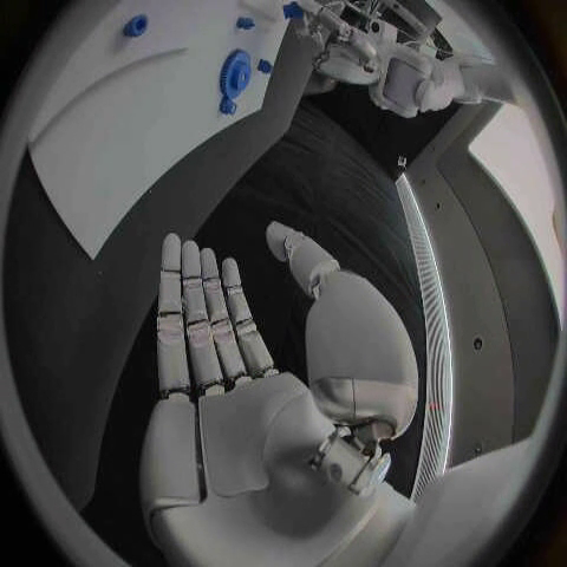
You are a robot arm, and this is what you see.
Prompt: If I'm looking through this camera, how far away is the spot at 145,184? Measure in centimeters.
Response: 12.6 centimetres

Prompt: Give me the depth of the spot at 323,187. Measure in centimeters.
Response: 109.8 centimetres

Prompt: Tell me the distance from the viewpoint to the spot at 418,249. Measure in centimeters.
Response: 144.7 centimetres

Prompt: The spot at 362,125: less than 300 centimetres from camera?
Response: yes

Prompt: Is the spot at 241,240 less than 50 centimetres from the camera?
Response: no

Prompt: In three-dimensional space, how far apart are the spot at 163,217 and the spot at 145,184? Measure in centimeters.
Response: 6.8 centimetres

